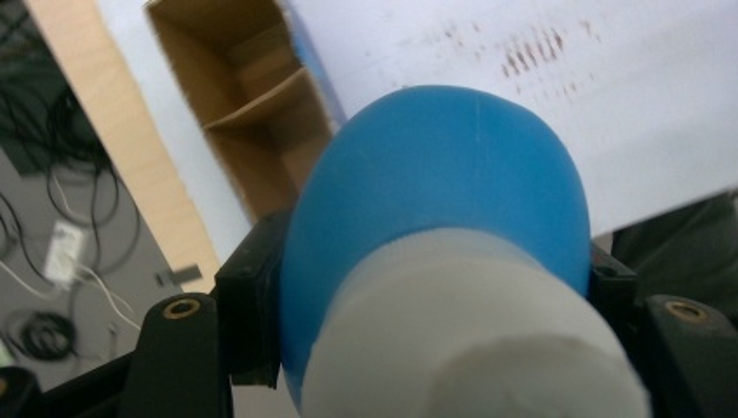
> Say the depth of the surface at 86,337. Answer in a sentence.
I'd say 122.1 centimeters.
> How far off is the surface at 207,91 from whoever took this picture? Answer in a sentence.
That's 34.2 centimeters.
> In this picture, how far from the camera is the surface at 617,145? Answer in a sentence.
The camera is 44.8 centimeters from the surface at 617,145.
> Which one is less deep in the scene, the surface at 216,30 or the surface at 98,286? Answer in a sentence.
The nearer one is the surface at 216,30.
> Need depth of the surface at 107,349 from the camera. Answer in a sentence.
It's 122.6 centimeters away.
> Compute the norm of the vector from the surface at 107,349 to the surface at 140,267. Answer in a sentence.
The distance is about 32.1 centimeters.
> If I'm looking through this camera, how far away is the surface at 140,267? Answer in a sentence.
The camera is 116.5 centimeters from the surface at 140,267.
